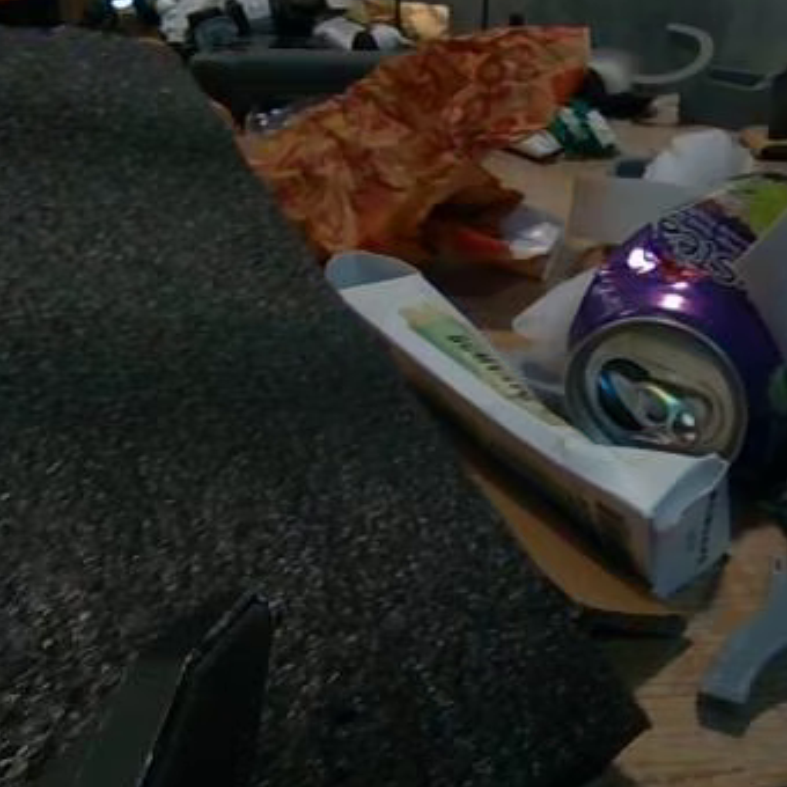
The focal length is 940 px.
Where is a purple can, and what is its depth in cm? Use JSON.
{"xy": [677, 364], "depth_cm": 24.0}
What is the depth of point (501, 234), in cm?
35.3
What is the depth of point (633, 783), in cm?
18.3
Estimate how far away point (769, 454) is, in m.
0.240
